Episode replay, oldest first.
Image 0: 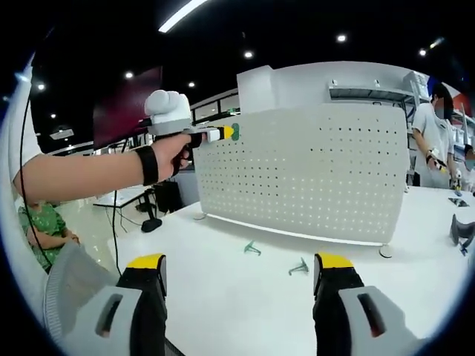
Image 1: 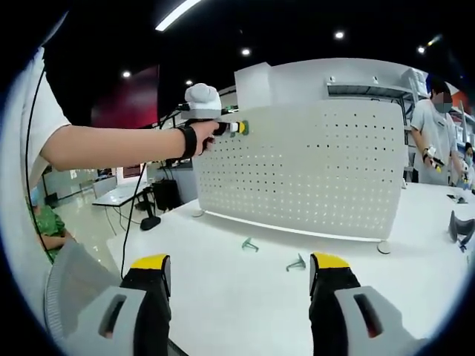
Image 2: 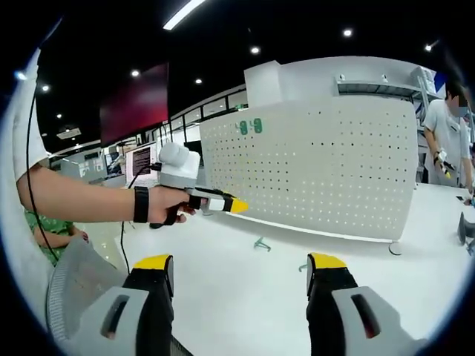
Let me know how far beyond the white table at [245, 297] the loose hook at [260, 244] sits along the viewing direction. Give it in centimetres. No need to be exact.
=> 16
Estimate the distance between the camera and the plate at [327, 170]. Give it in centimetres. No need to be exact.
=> 35
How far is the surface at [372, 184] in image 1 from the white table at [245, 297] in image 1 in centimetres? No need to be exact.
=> 38
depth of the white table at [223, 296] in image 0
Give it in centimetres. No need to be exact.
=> 25
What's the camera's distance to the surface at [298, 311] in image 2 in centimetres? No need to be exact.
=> 19
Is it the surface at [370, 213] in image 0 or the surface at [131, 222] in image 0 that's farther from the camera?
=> surface at [131, 222] in image 0
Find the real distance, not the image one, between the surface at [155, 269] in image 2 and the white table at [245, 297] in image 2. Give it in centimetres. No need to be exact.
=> 24
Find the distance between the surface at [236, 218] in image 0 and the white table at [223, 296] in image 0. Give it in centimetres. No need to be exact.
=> 32
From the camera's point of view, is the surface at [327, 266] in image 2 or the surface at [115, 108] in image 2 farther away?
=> surface at [115, 108] in image 2
